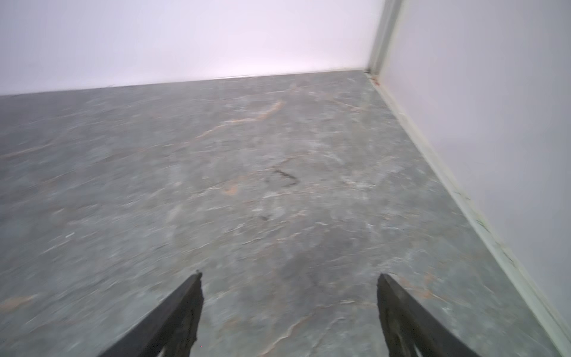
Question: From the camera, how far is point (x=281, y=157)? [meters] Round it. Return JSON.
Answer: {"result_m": 0.32}

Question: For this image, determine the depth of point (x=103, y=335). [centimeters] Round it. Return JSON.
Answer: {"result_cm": 19}

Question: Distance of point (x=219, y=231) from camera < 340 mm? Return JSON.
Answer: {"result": true}

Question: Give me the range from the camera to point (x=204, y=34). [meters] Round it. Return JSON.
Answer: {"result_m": 0.43}

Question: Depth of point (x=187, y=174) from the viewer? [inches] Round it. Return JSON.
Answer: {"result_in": 12}

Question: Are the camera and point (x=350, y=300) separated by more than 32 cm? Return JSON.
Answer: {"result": false}

